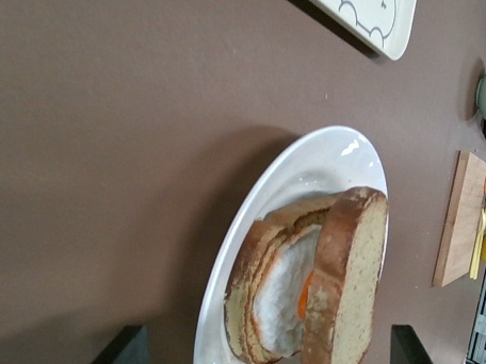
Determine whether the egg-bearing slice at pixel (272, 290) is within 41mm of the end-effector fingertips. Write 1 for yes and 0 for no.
0

